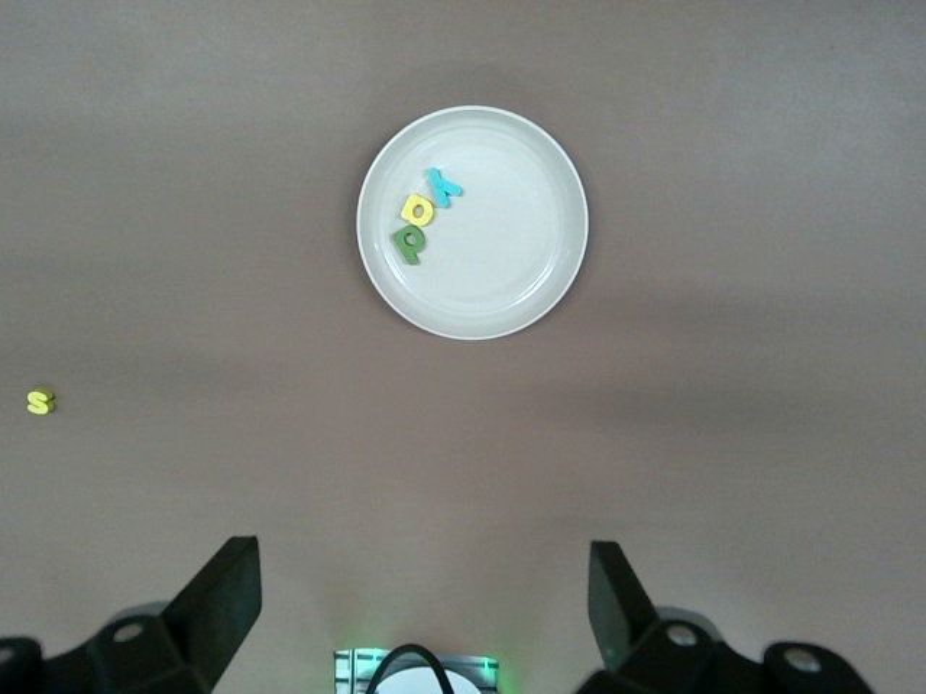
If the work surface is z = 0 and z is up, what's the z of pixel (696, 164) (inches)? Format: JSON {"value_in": 0.0}
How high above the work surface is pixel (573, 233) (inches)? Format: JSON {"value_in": 0.7}
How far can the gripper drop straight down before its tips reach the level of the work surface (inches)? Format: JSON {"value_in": 14.8}
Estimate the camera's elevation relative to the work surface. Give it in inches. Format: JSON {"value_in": 20.1}
